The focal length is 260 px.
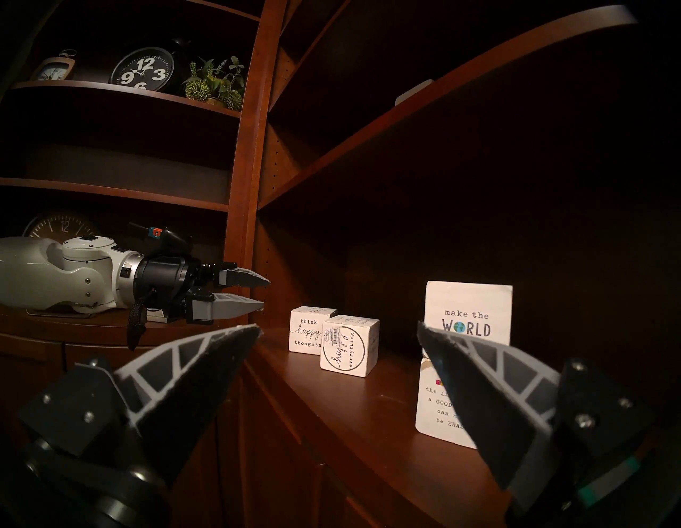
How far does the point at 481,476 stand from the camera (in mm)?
164

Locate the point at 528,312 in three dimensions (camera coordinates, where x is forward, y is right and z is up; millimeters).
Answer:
(348, 282, -78)

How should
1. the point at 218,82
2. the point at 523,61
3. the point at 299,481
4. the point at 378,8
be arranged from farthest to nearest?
the point at 218,82 > the point at 378,8 > the point at 299,481 > the point at 523,61

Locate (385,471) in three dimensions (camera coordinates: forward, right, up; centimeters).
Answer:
(17.6, 3.7, -16.2)

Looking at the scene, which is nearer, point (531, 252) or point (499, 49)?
point (499, 49)

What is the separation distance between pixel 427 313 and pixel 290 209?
409 mm

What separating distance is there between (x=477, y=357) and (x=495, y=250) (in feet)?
1.30

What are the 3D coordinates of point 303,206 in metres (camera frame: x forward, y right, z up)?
(0.534, -0.069, 0.110)

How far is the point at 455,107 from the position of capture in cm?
18.7

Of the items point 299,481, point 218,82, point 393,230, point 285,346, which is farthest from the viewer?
point 218,82

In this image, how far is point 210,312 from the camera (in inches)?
11.85

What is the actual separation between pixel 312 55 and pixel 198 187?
2.029 feet

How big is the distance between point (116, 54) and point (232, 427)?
48.33 inches

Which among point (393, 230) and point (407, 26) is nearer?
point (407, 26)

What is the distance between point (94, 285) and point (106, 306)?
0.04 m

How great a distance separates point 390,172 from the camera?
328mm

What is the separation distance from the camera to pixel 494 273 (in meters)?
0.40

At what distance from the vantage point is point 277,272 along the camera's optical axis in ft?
2.18

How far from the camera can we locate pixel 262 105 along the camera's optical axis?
2.078 ft

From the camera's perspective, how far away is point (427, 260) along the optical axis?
520 mm

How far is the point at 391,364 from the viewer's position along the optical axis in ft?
1.45

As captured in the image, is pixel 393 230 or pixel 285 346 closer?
pixel 285 346

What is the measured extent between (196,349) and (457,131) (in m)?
0.25
